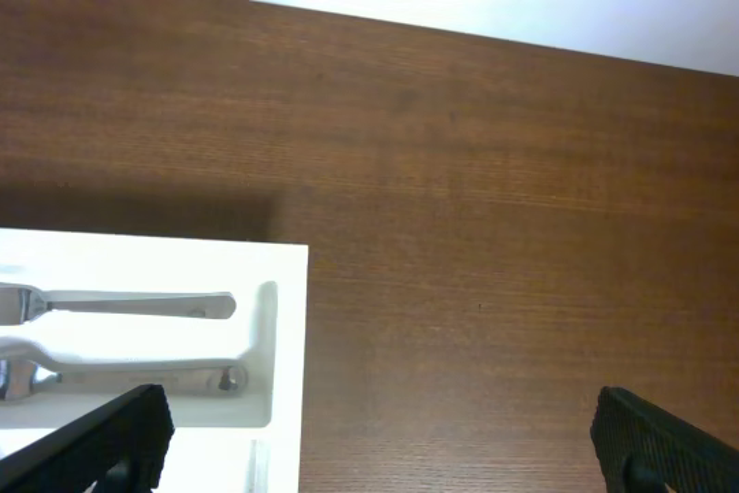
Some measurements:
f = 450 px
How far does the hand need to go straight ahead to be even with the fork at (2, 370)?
157 millimeters
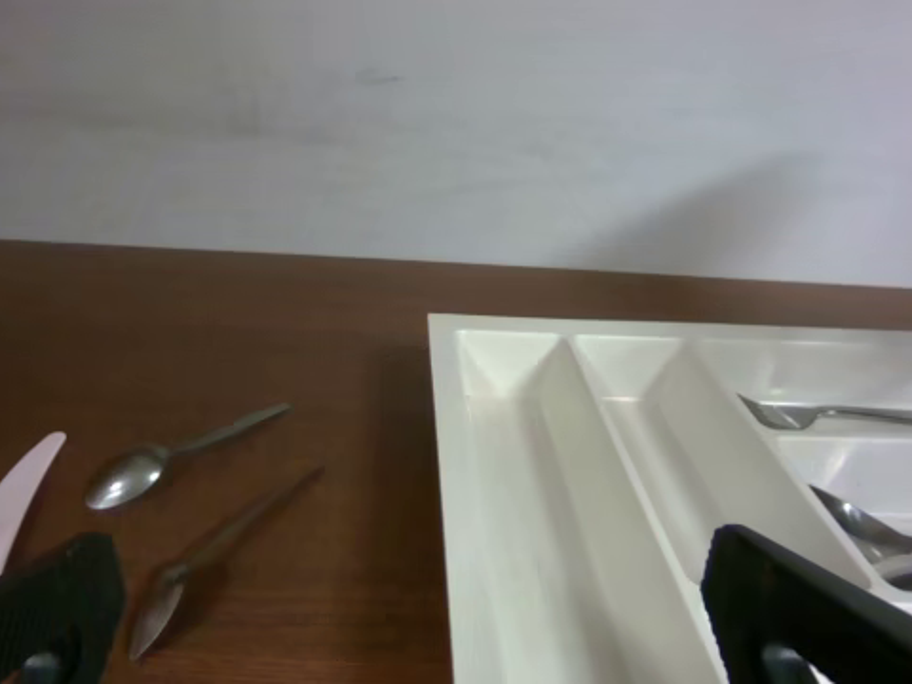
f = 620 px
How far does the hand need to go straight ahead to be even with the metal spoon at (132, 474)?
191 millimeters
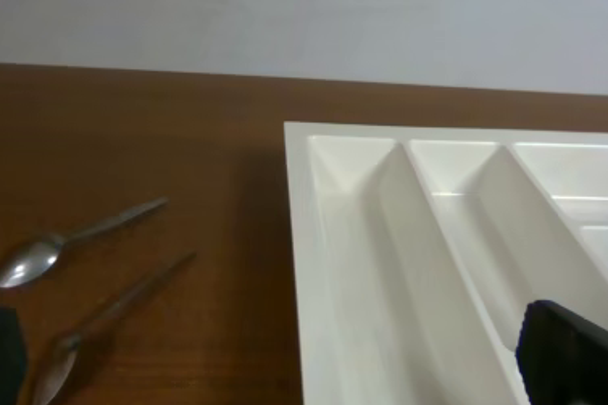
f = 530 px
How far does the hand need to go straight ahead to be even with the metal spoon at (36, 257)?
191 millimeters
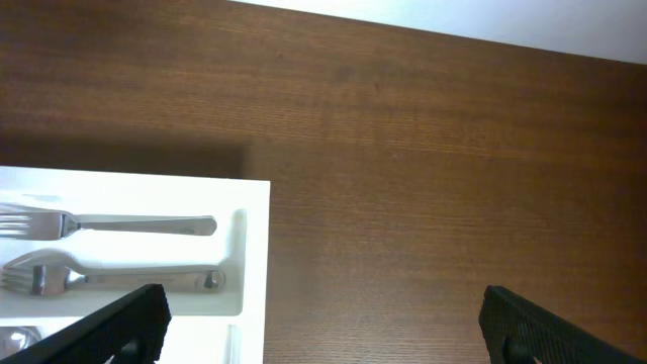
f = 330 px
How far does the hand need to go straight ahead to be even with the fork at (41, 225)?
178 millimeters
